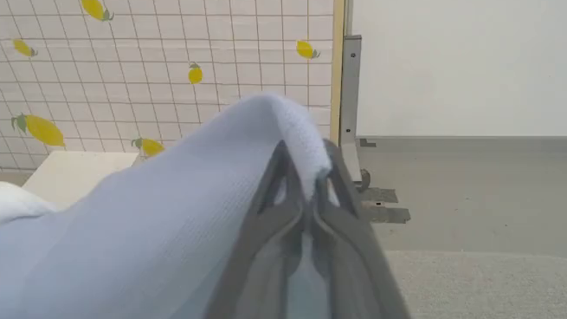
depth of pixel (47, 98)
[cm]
about 87.8 cm
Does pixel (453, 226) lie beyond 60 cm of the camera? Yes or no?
yes
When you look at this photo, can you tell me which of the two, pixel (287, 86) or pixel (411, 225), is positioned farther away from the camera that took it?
pixel (411, 225)
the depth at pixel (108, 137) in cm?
about 93.0 cm
